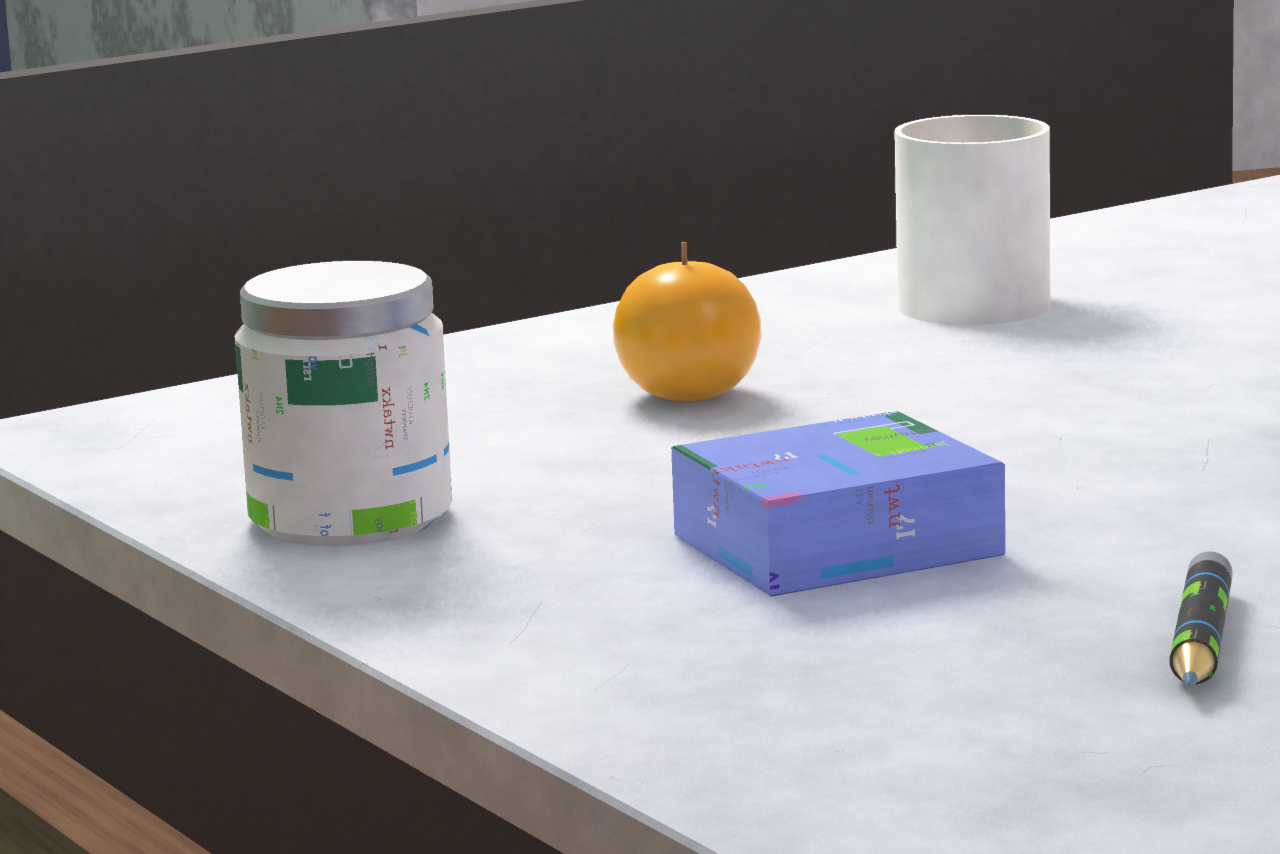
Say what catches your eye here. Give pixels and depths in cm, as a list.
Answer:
- box [838,502]: 127.5 cm
- marker [1201,618]: 118.2 cm

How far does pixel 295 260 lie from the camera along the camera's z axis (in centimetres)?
187.2

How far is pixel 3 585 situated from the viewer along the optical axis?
1.815 m

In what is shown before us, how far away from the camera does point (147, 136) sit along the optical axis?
180.8 centimetres

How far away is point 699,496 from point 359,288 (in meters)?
0.159

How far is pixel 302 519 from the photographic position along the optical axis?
134.9cm

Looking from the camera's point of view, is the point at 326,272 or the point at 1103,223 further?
the point at 1103,223

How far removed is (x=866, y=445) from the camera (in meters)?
1.330

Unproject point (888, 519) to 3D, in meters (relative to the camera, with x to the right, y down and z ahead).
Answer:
(0.094, 0.035, 1.286)

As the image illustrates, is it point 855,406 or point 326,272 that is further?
point 855,406

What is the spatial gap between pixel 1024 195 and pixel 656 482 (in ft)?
1.048

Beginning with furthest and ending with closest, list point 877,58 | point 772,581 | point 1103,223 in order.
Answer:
1. point 877,58
2. point 1103,223
3. point 772,581

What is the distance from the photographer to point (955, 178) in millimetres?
1643

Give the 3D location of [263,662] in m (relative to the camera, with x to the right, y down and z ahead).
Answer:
(-0.142, 0.089, 1.287)

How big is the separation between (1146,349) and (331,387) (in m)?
0.450

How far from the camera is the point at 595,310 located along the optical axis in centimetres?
172.0

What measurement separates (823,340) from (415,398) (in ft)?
1.135

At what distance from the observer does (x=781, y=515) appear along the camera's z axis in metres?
1.267
